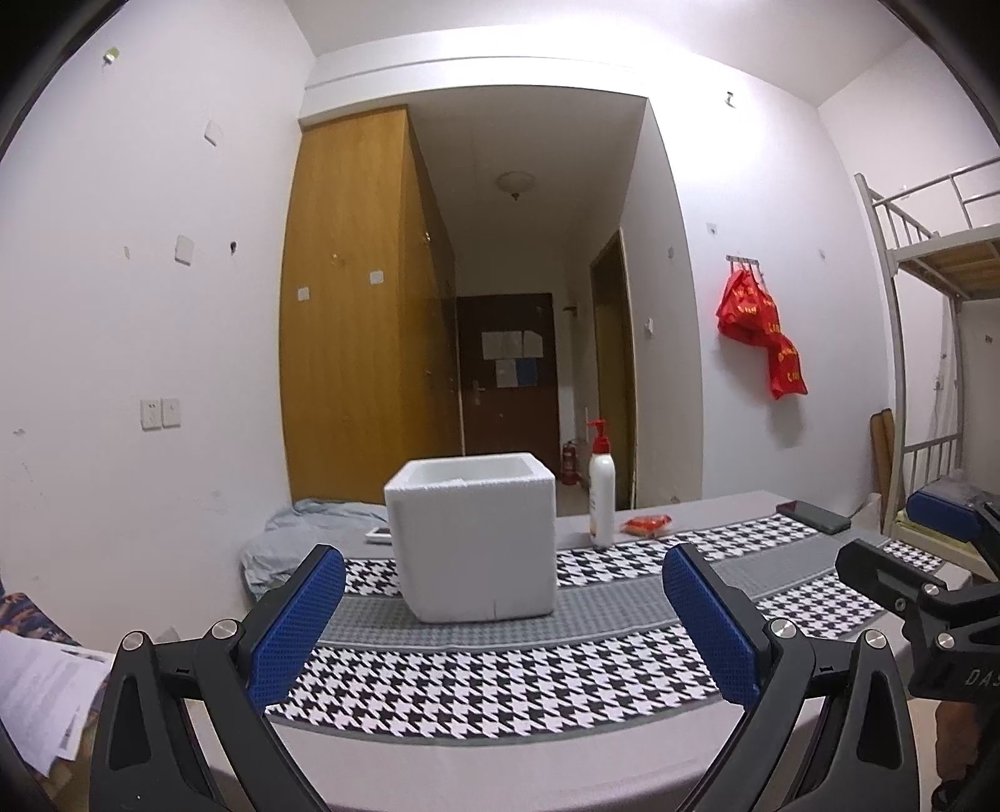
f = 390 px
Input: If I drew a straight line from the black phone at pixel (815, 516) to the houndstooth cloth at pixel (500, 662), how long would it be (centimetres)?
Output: As the crow flies, the black phone at pixel (815, 516) to the houndstooth cloth at pixel (500, 662) is 59.9 centimetres.
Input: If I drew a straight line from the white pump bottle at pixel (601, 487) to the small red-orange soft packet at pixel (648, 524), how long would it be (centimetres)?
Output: As the crow flies, the white pump bottle at pixel (601, 487) to the small red-orange soft packet at pixel (648, 524) is 12.0 centimetres.
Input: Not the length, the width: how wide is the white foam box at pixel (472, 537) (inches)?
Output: The real width of the white foam box at pixel (472, 537) is roughly 6.6 inches.
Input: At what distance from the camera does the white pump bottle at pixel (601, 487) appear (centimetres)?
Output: The distance from the camera to the white pump bottle at pixel (601, 487) is 56.4 centimetres.
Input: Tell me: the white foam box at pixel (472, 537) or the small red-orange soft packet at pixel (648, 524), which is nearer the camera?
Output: Looking at the white foam box at pixel (472, 537) and the small red-orange soft packet at pixel (648, 524), the camera sits closer to the white foam box.
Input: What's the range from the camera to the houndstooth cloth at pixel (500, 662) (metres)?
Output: From where the picture was taken, the houndstooth cloth at pixel (500, 662) is about 0.319 metres away.
